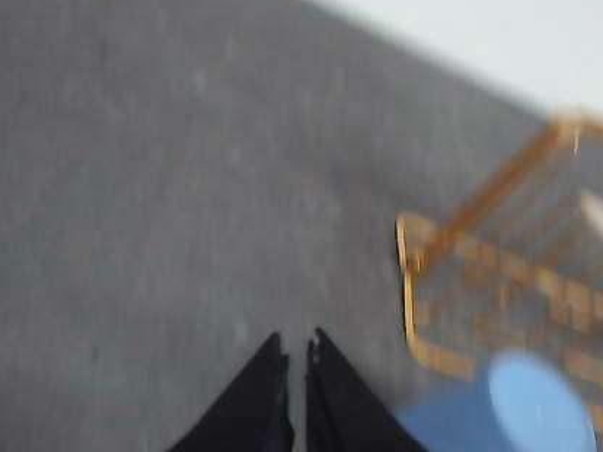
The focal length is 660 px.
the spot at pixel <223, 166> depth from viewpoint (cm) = 47.8
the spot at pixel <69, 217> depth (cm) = 38.3
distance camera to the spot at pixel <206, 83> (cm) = 53.5
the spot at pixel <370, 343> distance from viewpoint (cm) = 43.2
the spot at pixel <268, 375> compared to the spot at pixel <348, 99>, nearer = spot at pixel <268, 375>
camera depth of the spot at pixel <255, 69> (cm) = 58.5
